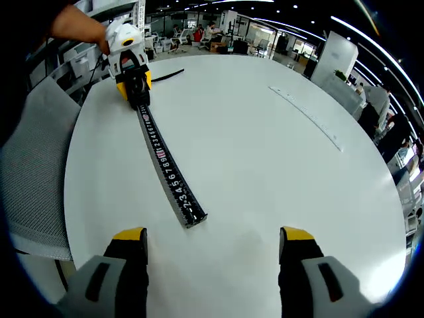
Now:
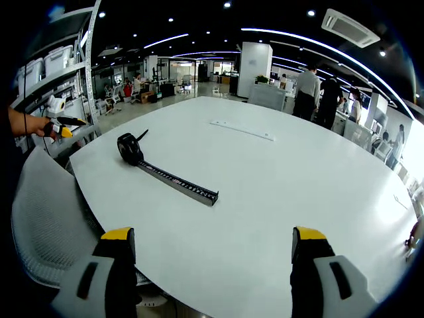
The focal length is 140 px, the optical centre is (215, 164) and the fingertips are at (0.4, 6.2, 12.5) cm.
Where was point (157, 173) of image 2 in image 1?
[148, 131]
